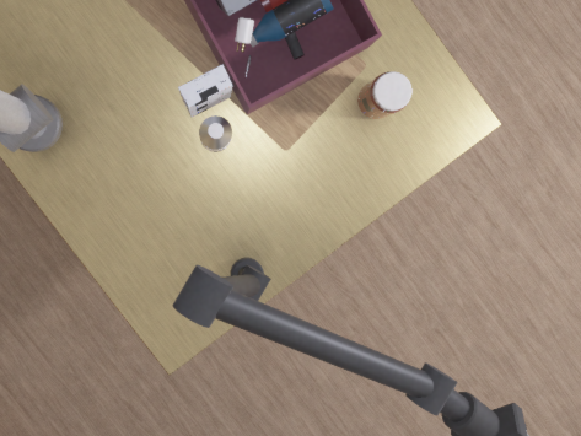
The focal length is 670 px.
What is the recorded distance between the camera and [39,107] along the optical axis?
124.7 cm

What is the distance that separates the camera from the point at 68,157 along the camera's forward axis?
139.8 centimetres

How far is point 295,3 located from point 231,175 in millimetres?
378

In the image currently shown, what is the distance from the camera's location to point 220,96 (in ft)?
4.348

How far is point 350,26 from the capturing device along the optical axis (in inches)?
57.17

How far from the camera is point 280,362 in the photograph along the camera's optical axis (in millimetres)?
2141

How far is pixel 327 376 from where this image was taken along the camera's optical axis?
2161 mm

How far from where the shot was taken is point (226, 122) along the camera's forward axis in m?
1.328

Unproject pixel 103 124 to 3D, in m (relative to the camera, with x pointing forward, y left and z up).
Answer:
(1.403, 0.401, 0.201)

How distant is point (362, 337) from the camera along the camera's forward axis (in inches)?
85.37

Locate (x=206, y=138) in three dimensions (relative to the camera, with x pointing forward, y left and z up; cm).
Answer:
(131.3, 16.6, 15.9)

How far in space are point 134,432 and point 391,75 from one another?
141.9cm

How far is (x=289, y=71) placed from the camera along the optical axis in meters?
1.441

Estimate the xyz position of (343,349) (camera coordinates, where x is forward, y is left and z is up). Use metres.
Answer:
(0.929, -0.072, -0.181)

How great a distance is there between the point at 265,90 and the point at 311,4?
21.4 cm
